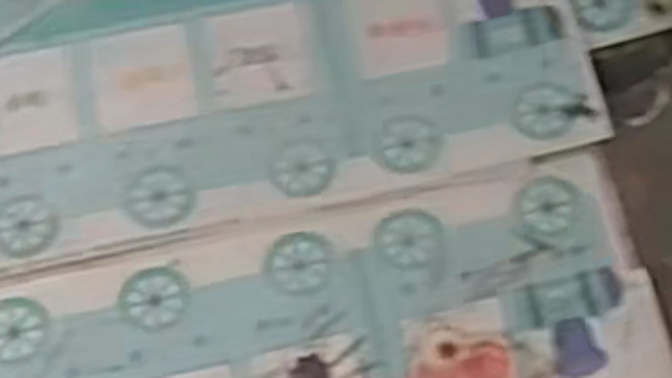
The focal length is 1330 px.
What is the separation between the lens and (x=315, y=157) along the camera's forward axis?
2.653ft

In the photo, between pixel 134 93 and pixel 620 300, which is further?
pixel 134 93

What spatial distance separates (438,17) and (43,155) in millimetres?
254

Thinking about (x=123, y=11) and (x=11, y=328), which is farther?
(x=123, y=11)

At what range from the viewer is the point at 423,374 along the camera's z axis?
0.748 metres

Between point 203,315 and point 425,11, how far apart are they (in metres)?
0.237

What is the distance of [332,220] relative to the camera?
0.790 metres

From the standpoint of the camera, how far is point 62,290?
78.1cm

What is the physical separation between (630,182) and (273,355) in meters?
0.236

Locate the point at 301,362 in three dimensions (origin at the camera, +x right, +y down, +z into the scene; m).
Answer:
(-0.020, 0.097, 0.752)

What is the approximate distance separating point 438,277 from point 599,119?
0.450 ft

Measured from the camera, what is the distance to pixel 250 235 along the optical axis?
2.596 ft

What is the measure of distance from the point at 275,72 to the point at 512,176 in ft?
0.528

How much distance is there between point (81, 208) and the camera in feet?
2.657

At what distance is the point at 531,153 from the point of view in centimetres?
79.2

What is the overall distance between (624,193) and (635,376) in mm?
118

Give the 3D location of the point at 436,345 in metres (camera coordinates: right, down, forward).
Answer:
(0.056, 0.088, 0.749)

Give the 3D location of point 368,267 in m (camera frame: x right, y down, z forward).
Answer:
(0.019, 0.045, 0.776)

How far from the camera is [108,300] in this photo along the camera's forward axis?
30.60 inches

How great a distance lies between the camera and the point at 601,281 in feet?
2.487
